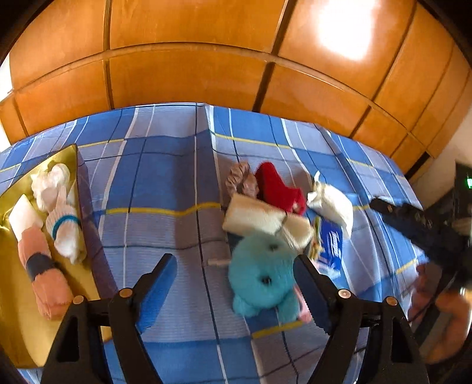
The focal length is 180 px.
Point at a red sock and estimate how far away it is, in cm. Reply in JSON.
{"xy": [279, 188], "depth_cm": 22.0}
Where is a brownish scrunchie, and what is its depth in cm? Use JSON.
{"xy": [240, 179], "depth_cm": 22.4}
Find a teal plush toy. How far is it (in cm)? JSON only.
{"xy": [261, 279], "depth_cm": 14.2}
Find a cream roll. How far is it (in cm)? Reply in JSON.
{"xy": [260, 217], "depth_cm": 19.4}
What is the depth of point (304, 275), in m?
0.09
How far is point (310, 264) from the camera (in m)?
0.09
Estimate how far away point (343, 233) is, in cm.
24.8
